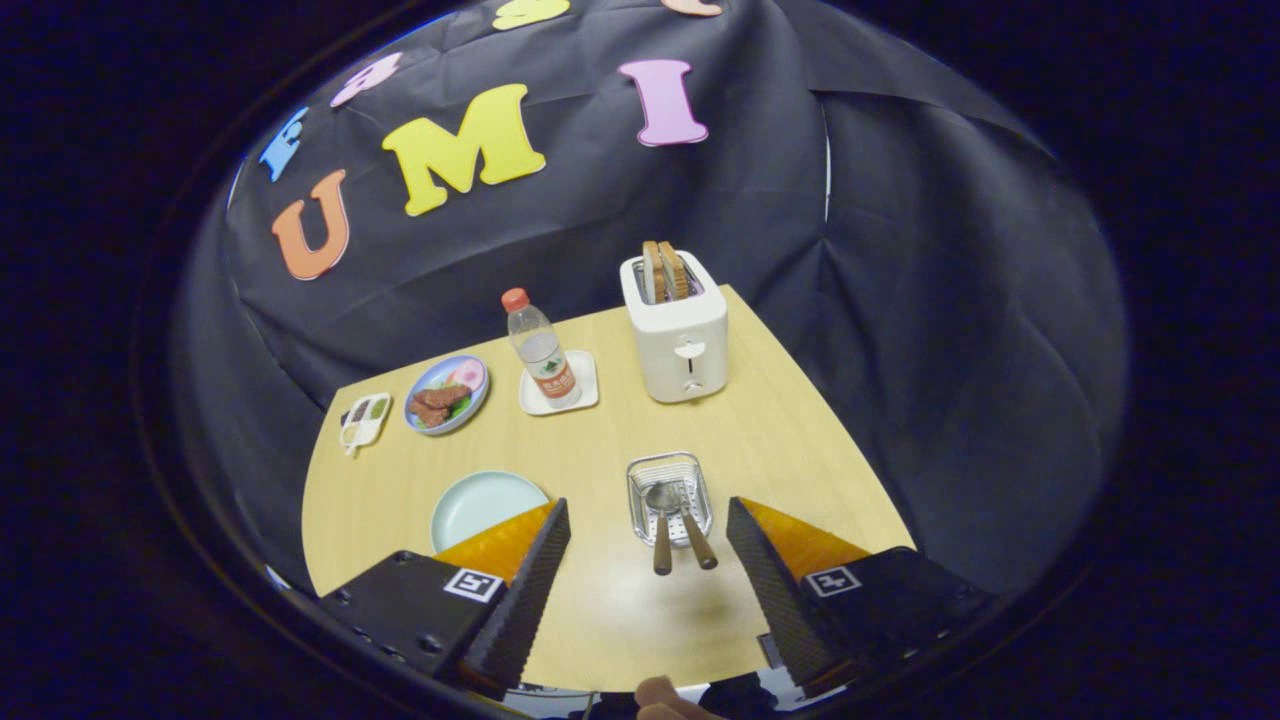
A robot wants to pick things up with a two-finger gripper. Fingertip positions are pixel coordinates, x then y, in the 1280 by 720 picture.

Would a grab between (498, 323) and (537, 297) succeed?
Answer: Yes

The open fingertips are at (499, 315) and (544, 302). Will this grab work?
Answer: Yes

